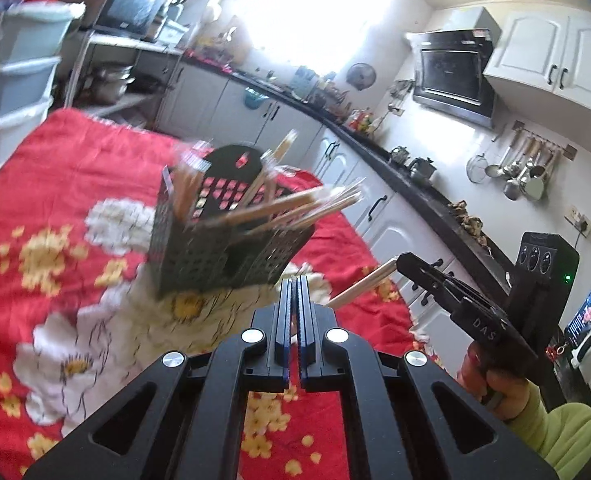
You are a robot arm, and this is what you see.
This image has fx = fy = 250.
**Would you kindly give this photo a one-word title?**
Kitchen

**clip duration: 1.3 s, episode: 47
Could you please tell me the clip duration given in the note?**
The clip duration is given as 1.3 s.

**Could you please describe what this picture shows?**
A dark two-jawed gripper is in front of a perforated basket of wooden sticks on a red floral cloth in a kitchen, while a hand at the right holds another black device.

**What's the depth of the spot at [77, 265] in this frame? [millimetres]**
200 mm

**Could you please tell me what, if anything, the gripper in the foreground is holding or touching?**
A thin wooden stick

